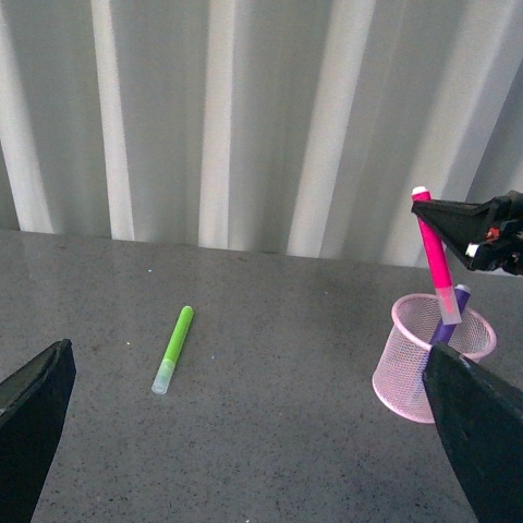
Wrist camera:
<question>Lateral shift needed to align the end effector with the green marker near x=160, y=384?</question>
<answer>Left by 5.4 cm.</answer>
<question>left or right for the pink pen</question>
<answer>Right.</answer>
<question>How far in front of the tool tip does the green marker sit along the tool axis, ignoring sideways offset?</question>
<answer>~24.7 cm.</answer>
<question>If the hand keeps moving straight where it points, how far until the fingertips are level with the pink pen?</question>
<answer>~24.8 cm.</answer>
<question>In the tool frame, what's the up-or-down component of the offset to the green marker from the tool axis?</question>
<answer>Down by 25.4 cm.</answer>
